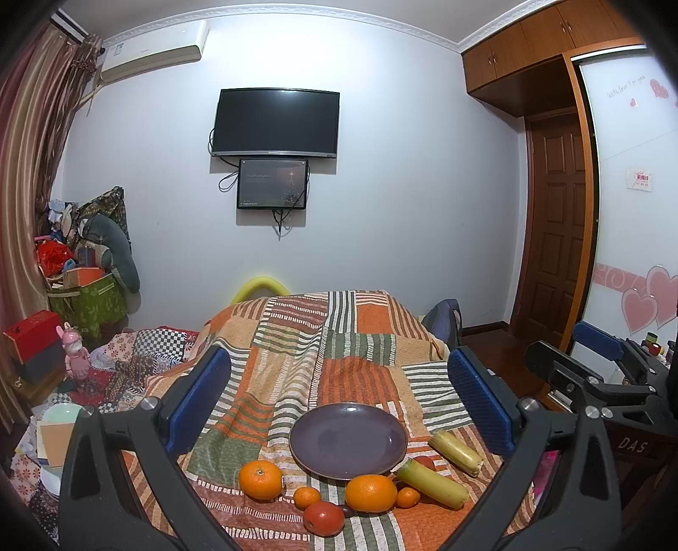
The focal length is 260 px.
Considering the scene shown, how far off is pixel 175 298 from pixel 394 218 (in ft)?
5.003

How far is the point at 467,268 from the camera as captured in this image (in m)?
1.892

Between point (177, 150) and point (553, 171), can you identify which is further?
point (553, 171)

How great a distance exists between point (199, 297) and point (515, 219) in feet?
8.490

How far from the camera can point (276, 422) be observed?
15.80 inches

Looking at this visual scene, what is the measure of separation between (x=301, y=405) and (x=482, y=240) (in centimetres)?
194.0

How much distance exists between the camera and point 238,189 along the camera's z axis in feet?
4.324

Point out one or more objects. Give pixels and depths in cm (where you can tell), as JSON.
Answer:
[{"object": "wooden door", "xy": [550, 228], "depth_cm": 157.8}, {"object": "empty purple plate", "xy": [348, 441], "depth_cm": 37.2}, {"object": "striped patchwork blanket", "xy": [339, 360], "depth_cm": 62.7}, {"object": "red tomato", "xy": [325, 518]}]

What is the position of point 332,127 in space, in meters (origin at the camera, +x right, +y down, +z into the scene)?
(-0.045, -0.858, 1.363)

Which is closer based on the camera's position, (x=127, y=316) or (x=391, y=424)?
(x=391, y=424)

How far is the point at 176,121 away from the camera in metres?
1.175

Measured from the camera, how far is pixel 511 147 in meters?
1.758

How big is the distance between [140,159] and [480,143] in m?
2.457

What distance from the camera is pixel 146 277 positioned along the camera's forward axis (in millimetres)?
1347

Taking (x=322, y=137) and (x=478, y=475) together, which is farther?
(x=322, y=137)

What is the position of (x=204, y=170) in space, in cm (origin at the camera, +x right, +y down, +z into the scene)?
(-81.0, -61.4, 130.7)

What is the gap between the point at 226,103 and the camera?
117.3 cm

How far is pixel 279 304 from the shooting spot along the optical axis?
82.1 cm
